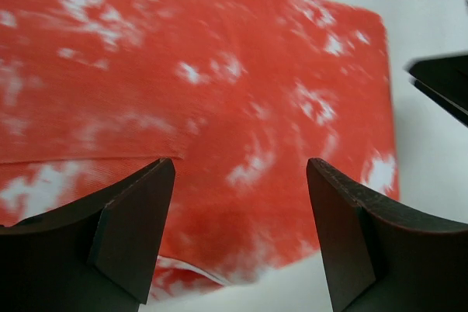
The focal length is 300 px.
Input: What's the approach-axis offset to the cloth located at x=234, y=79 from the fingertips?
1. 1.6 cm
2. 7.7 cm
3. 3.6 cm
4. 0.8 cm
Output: 2.
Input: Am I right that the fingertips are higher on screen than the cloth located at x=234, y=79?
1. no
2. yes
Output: 1.
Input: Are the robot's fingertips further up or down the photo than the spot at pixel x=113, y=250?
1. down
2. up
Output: 2.
